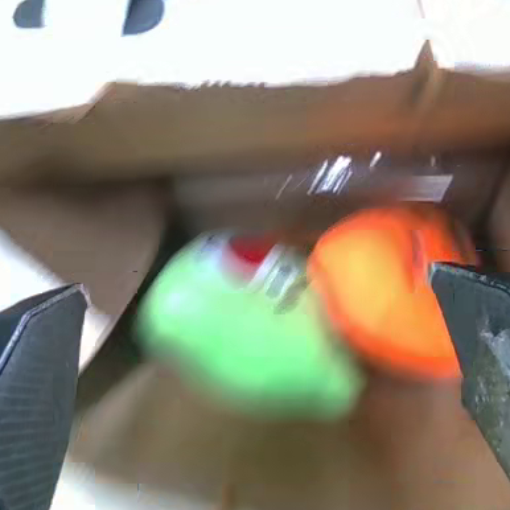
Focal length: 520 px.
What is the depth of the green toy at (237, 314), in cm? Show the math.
True size ≈ 9.3 cm
Endpoints: (162, 269), (361, 388)
Apparent size = √((361 − 162)² + (388 − 269)²) = 232 px
Depth = focal length × true size / apparent size = 520 × 9.3 / 232 = 20.8 cm
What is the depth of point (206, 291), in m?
0.209
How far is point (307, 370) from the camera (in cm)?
19.2
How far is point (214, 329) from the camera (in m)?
0.203
